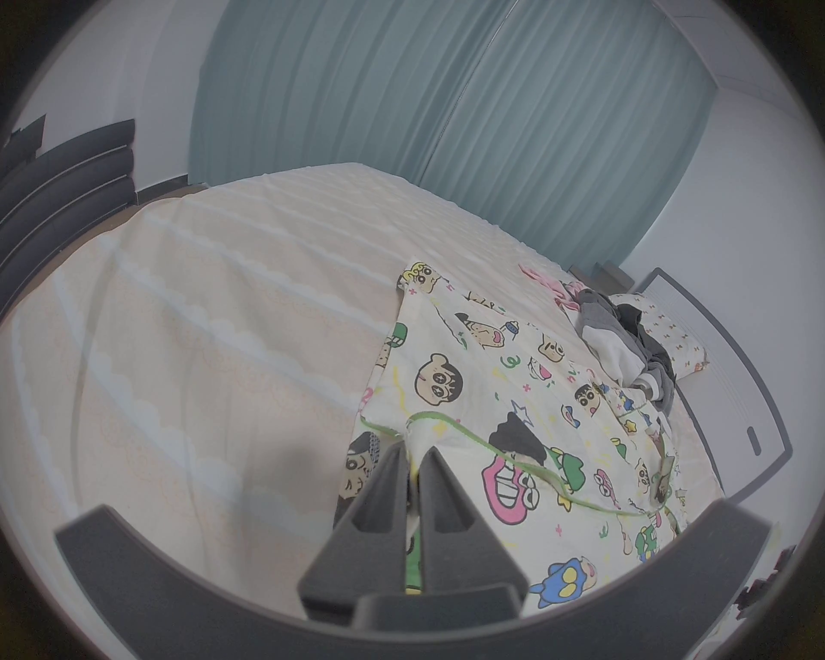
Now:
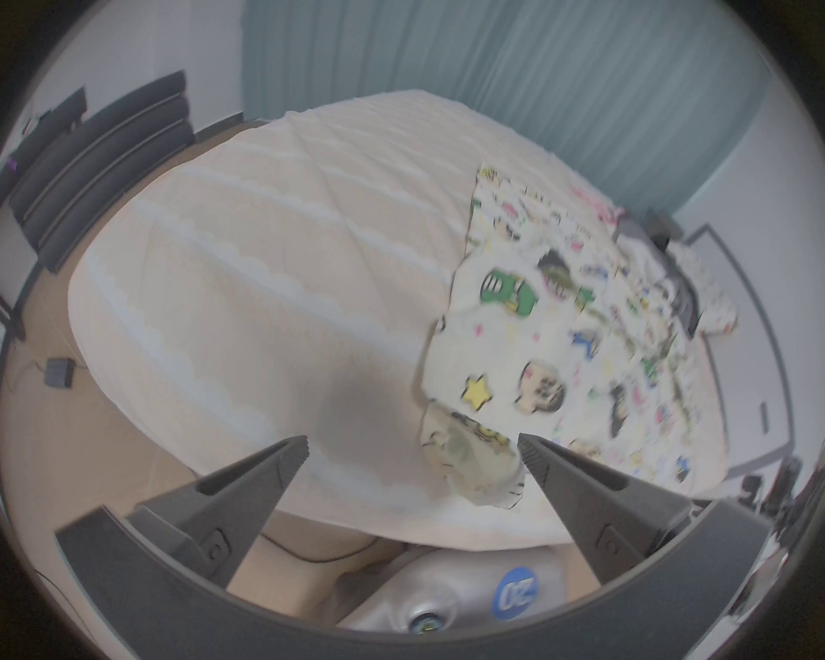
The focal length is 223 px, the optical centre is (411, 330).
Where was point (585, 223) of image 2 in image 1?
[545, 328]
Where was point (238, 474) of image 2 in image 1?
on the gripper
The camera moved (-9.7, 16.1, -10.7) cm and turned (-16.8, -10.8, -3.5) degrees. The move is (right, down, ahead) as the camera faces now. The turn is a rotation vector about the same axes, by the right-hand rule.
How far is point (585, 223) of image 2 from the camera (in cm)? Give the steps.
Same point in image 1: (545, 328)
Lens distortion: too large to triangulate
Depth by eye ~ 40.3 cm
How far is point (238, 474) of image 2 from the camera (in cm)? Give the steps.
Same point in image 1: it moves with the camera, so can't triangulate
Depth by eye ~ 4.8 cm
